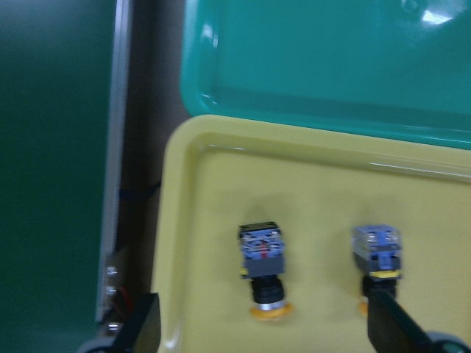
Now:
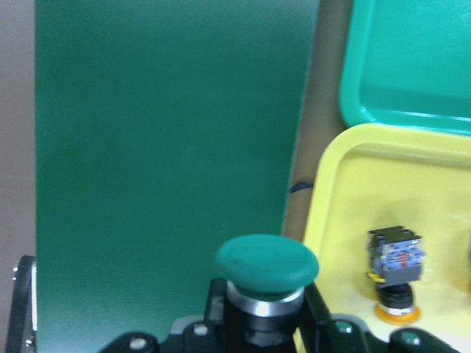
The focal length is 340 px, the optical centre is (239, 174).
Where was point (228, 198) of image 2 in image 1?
[47, 172]
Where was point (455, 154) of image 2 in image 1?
[300, 141]
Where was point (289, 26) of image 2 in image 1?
[93, 20]
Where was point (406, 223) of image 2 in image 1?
[279, 219]
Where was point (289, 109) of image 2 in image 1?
[98, 91]
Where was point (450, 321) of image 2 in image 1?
[342, 330]
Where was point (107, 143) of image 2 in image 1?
out of view
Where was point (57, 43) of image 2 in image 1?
out of view
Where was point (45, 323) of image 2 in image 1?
out of view
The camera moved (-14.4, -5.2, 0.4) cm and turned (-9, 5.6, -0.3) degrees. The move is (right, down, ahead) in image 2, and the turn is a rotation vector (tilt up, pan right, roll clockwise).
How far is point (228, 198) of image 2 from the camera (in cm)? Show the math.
Match in image 1: (47, 172)
Lens distortion: small
With the camera's turn undone = (47, 172) rotated by (9, -5.6, 0.3) degrees = (-3, 115)
Shift in x = -3 - 228 = -231 px
Pixels from centre = -3 - 239 = -242 px
Depth = (focal length · move right - pixels from centre · move ahead) / shift = (340 · (-14.4) - (-242) · 0.4) / (-231) = (-4896 - (-96.8)) / (-231) = -4799.2 / (-231) = 20.8 cm
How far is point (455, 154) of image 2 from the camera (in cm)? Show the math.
Match in image 1: (300, 141)
Lens distortion: small
With the camera's turn undone = (300, 141) rotated by (9, -5.6, 0.3) degrees = (268, 87)
Shift in x = 268 - 455 = -187 px
Pixels from centre = 268 - 239 = 29 px
Depth = (focal length · move right - pixels from centre · move ahead) / shift = (340 · (-14.4) - 29 · 0.4) / (-187) = (-4896 - 11.6) / (-187) = -4907.6 / (-187) = 26.2 cm
